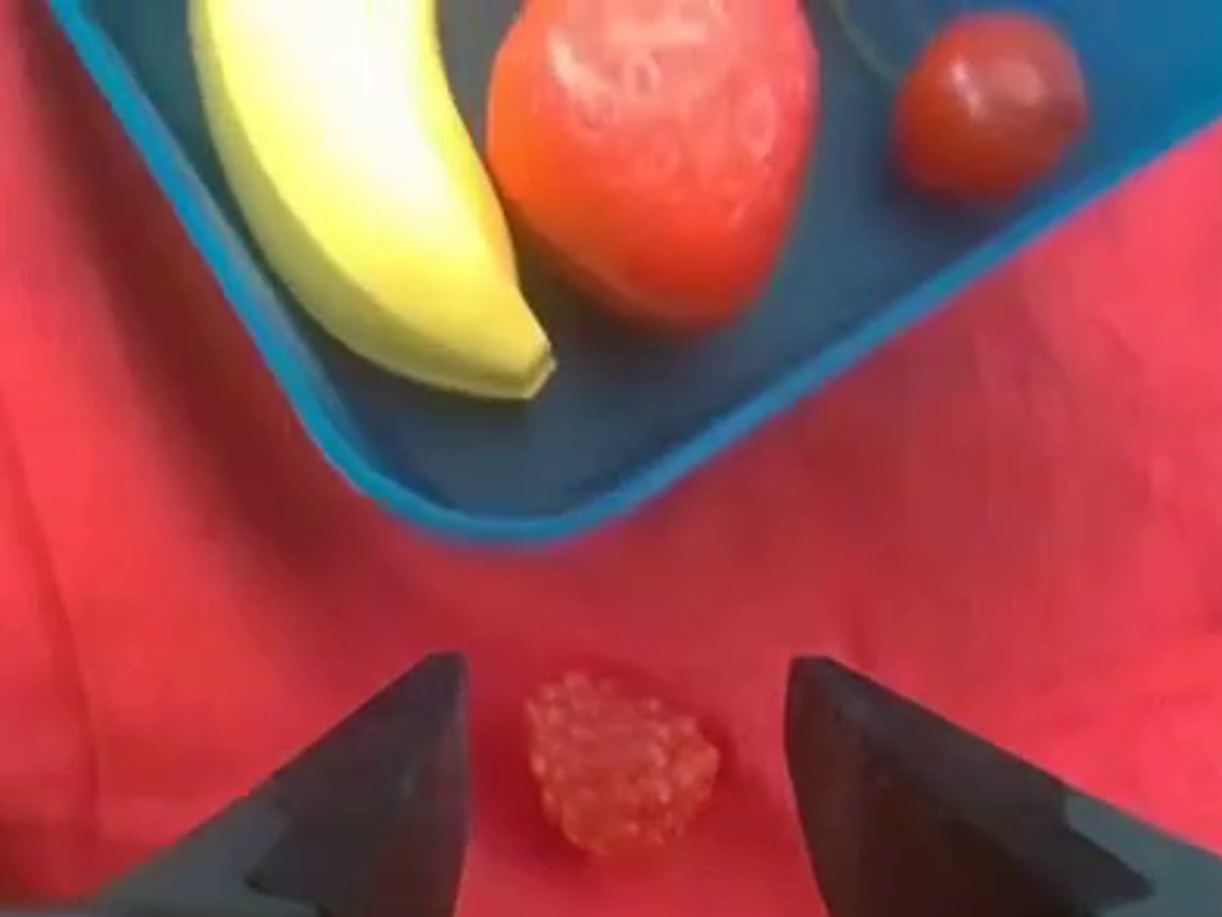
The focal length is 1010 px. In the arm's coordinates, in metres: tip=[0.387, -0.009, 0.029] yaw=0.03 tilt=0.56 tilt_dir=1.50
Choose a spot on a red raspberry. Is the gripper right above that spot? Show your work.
Red raspberry: pixel (620, 763)
Going straight down, the gripper lands at: (578, 732)
Error right in the picture ≈ 0.006 m
Error up in the picture ≈ -0.004 m
Picture right, in the arm's axes = (cos(yaw), sin(yaw)) = (cos(0.03), sin(0.03)) = (1.000, 0.030)
Picture up, in the arm's axes = (-sin(yaw), cos(yaw)) = (-0.030, 1.000)
Move = error right × picture right + error up × picture up = 0.006 × (1.000, 0.030) + (-0.004) × (-0.030, 1.000) = (0.006, -0.004) m
New position = tip + move = (0.387, -0.009) + (0.006, -0.004) = (0.393, -0.013) m
Length of the move = √(0.006² + (-0.004)²) = 0.007 m
Lined up (within 0.02 m)? 0.007 < 0.02, so yes
